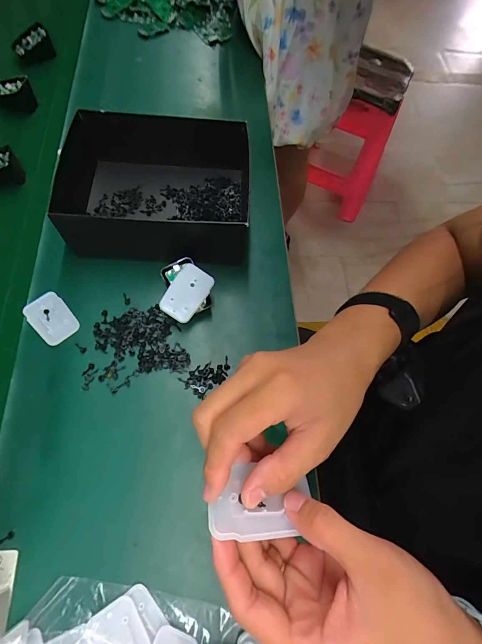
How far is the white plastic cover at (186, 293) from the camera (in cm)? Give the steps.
Opposite edges: (203, 270), (171, 318)
Actual size: about 7.0 cm
Size in pixels = sqrt((203 - 171)^2 + (318 - 270)^2) = 58 px
Focal length: about 330 px
Depth = focal length * actual size / size in pixels = 330 * 7.0 / 58 = 39.8 cm
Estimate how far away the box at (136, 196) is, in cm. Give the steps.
Opposite edges: (51, 190), (249, 190)
Actual size: about 27.4 cm
Size in pixels = 249 - 51 = 198 px
Depth = focal length * actual size / size in pixels = 330 * 27.4 / 198 = 45.7 cm
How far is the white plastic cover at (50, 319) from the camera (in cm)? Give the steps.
Opposite edges: (36, 299), (66, 339)
Actual size: about 6.3 cm
Size in pixels = sqrt((66 - 36)^2 + (339 - 299)^2) = 50 px
Depth = focal length * actual size / size in pixels = 330 * 6.3 / 50 = 41.6 cm
